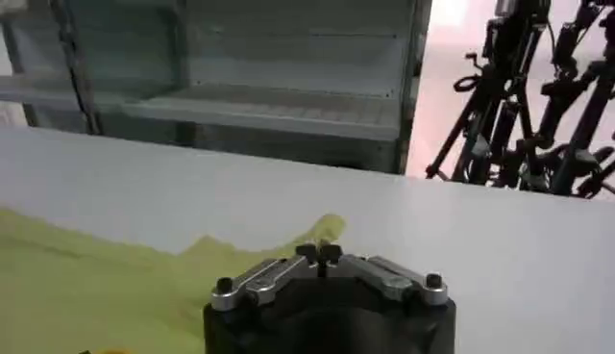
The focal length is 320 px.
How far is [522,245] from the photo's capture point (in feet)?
0.98

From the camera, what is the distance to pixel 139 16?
3.575 feet

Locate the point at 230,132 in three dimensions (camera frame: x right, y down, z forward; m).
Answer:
(-0.345, -0.216, 1.354)

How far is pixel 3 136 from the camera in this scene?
0.56 m

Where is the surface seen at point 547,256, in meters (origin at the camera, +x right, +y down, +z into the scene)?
(0.215, 0.067, 0.287)

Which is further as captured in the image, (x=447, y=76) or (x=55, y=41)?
(x=55, y=41)

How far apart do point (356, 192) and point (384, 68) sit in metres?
0.87

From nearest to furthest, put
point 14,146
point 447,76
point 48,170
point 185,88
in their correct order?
point 48,170 → point 14,146 → point 447,76 → point 185,88

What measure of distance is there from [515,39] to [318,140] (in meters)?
0.70

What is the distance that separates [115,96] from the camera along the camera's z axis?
1.04 meters

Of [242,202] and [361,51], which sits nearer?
[242,202]

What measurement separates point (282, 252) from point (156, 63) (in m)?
1.18

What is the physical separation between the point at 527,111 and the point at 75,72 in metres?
1.31

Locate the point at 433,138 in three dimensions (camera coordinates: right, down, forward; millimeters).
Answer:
(467, -172, 1209)

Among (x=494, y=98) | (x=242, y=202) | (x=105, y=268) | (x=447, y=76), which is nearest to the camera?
(x=105, y=268)

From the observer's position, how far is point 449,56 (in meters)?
1.07

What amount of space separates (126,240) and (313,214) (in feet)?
0.60

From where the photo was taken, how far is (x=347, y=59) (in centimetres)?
114.4

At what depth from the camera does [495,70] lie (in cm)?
84.9

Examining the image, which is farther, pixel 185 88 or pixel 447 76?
pixel 185 88

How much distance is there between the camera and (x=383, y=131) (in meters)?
0.86

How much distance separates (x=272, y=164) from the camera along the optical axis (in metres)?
0.46

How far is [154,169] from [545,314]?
45.9cm
